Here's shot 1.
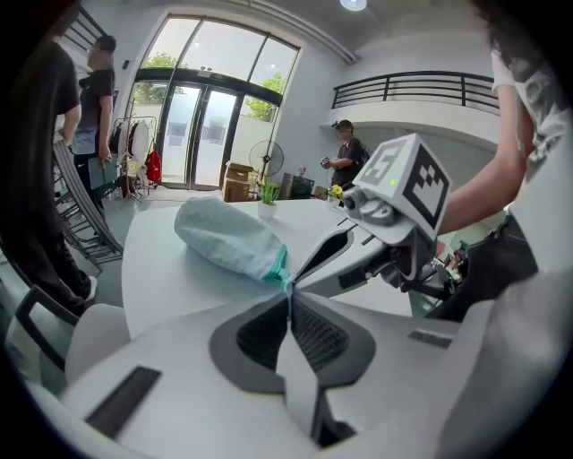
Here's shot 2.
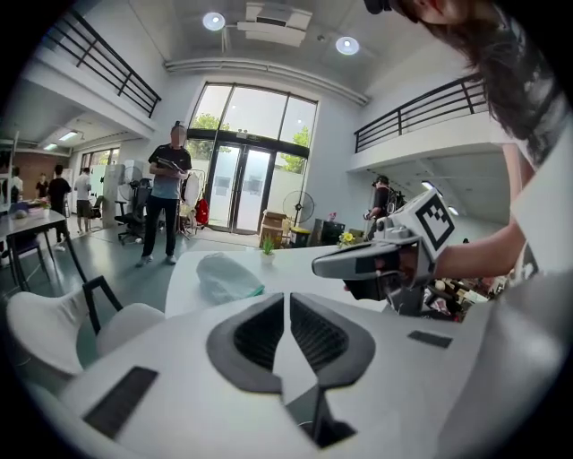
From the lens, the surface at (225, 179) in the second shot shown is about 3.30 m away.
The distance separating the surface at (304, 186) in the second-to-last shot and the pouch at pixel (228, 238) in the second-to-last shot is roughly 3.05 m.
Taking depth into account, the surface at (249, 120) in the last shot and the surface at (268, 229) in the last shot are 3.07 m apart.
